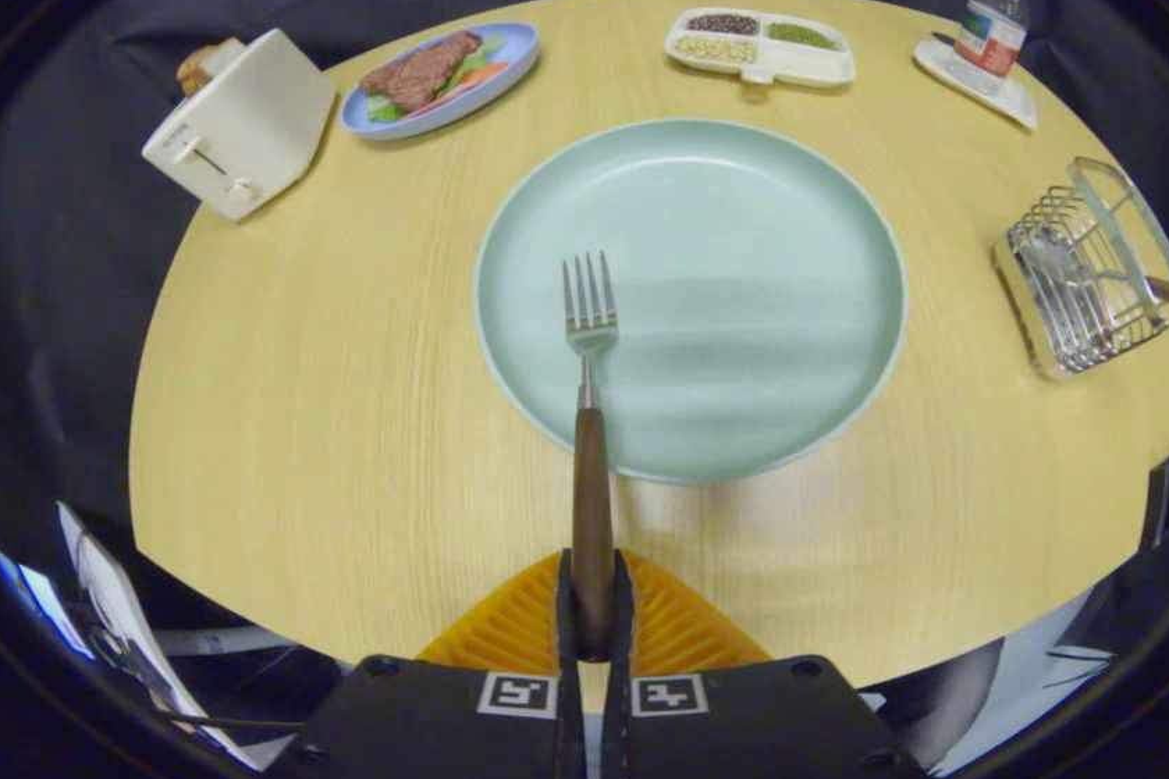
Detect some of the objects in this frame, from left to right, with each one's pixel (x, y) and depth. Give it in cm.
- steak: [412, 81]; 29.4 cm
- blue oval plate: [518, 50]; 31.2 cm
- white divided tray: [759, 59]; 25.6 cm
- light green plate: [760, 298]; 20.0 cm

